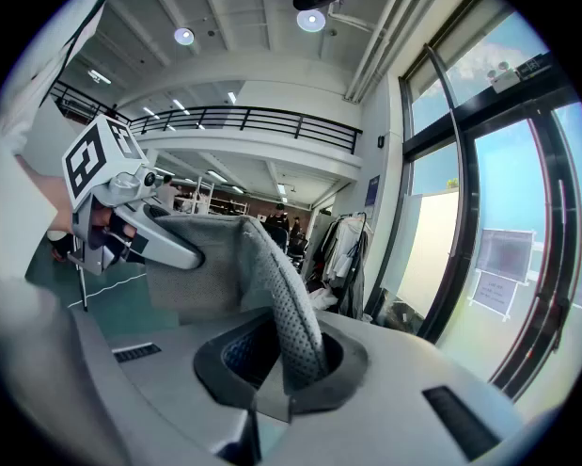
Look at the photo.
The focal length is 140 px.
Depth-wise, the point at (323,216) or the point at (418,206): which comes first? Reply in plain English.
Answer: The point at (418,206), by the look of it.
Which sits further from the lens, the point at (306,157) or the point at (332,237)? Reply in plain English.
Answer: Farther: the point at (306,157)
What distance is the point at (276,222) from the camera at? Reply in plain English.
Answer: It's roughly 10.5 ft from the lens.
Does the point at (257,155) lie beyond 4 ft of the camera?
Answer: Yes.
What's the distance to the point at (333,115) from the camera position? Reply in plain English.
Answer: Depth: 8.6 ft.
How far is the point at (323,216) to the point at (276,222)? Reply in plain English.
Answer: 3.5 ft or so.
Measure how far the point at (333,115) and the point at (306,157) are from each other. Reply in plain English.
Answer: 4.5 ft or so.
